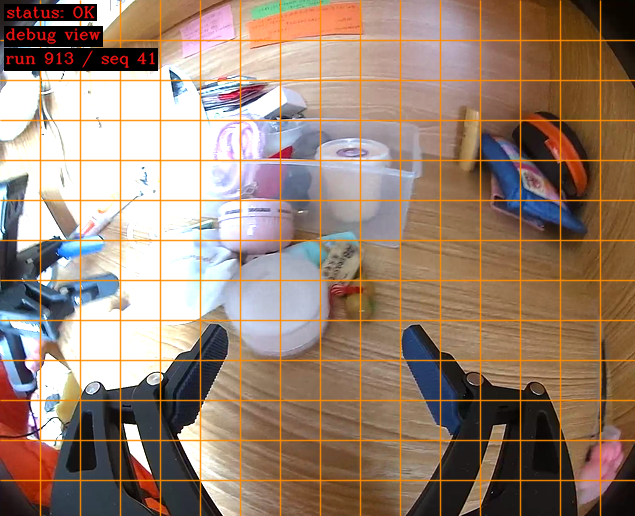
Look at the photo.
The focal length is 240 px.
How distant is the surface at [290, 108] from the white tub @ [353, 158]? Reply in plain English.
Roughly 239mm in a straight line.
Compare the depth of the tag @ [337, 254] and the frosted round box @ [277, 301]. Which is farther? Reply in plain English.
The tag is the more distant one.
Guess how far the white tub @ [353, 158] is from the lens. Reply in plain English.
192mm, roughly.
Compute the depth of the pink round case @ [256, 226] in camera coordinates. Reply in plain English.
Somewhere near 173mm.
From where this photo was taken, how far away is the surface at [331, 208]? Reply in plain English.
I'd estimate 204mm.
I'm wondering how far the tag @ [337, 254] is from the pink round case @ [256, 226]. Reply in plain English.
Approximately 64mm.
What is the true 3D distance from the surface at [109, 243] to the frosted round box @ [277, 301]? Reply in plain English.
About 327mm apart.
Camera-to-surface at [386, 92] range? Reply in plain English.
Looks like 318mm.
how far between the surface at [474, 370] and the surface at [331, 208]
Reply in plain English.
It's about 166mm.
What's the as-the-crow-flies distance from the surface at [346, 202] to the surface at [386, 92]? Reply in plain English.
I get 279mm.
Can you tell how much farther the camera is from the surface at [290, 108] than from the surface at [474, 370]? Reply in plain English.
About 223mm further away.
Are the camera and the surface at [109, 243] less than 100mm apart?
no
